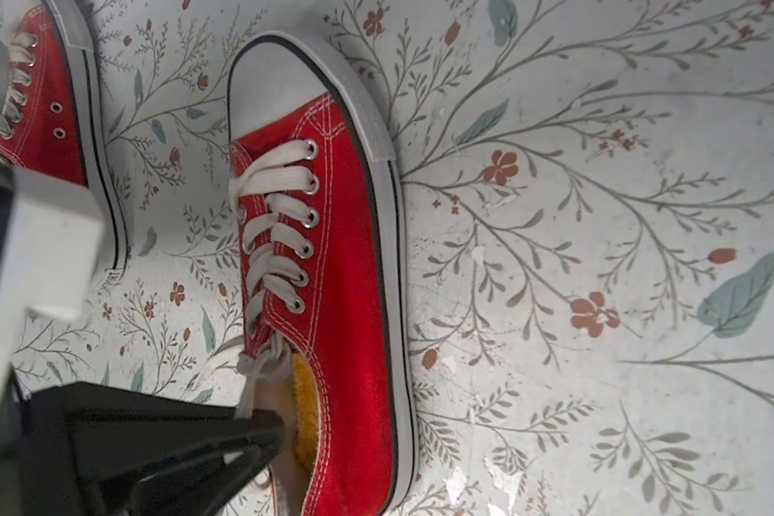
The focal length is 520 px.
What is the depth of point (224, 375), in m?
0.363
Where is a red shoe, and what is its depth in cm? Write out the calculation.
Location: (314, 189)
Edges: (243, 293), (403, 284)
Size in the image = sqrt((403 - 243)**2 + (293 - 284)**2) = 160 px
Real size ~ 8.1 cm
Distance from the camera = focal length * real size / size in the image = 520 * 8.1 / 160 = 26.3 cm
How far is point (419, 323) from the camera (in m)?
0.275
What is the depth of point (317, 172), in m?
0.259
